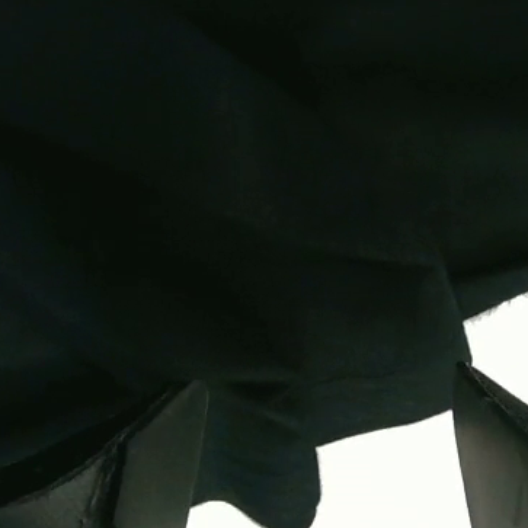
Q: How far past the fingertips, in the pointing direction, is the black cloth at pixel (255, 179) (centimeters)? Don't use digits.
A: Three centimetres
